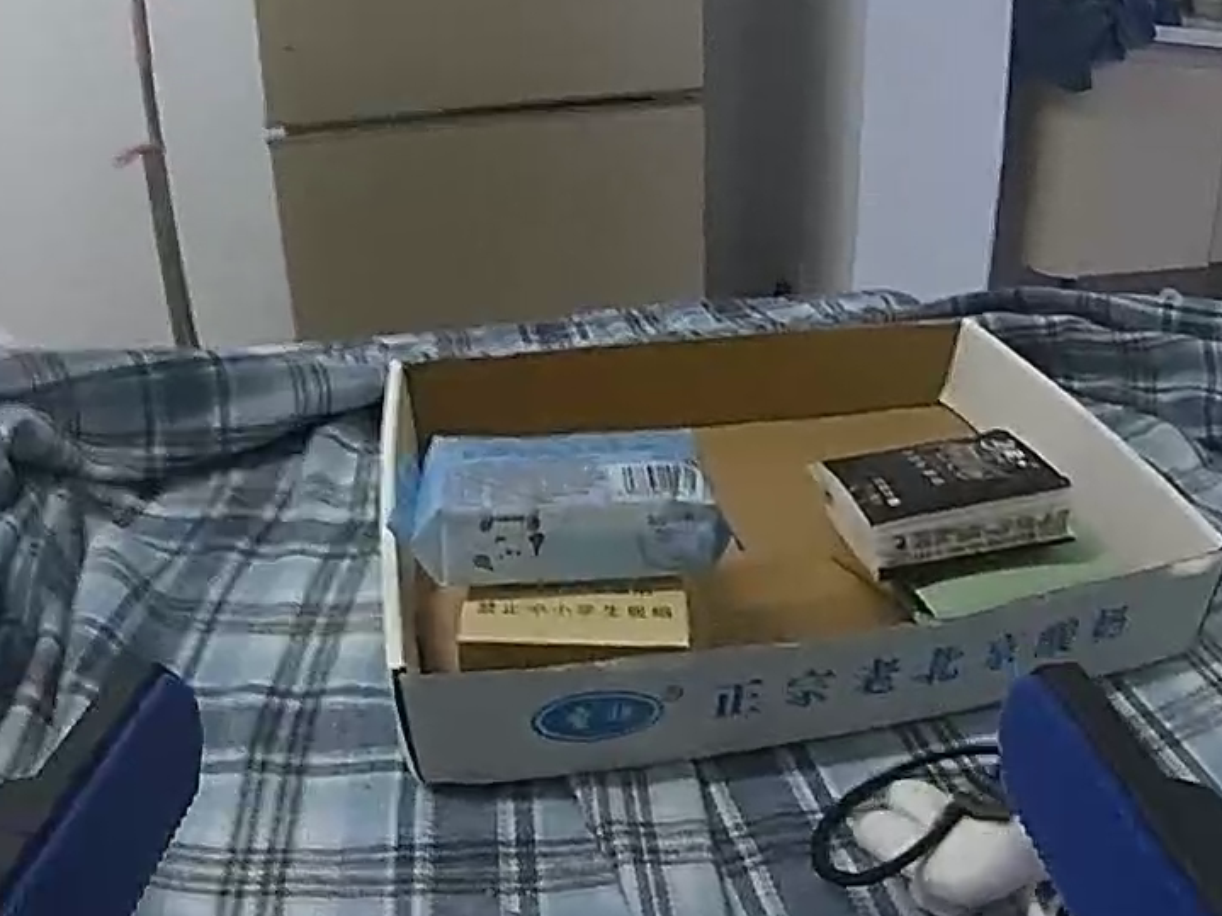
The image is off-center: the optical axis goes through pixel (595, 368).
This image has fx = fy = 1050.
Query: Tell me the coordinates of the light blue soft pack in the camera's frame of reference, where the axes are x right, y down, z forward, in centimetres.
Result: [-2.4, 3.1, 24.9]
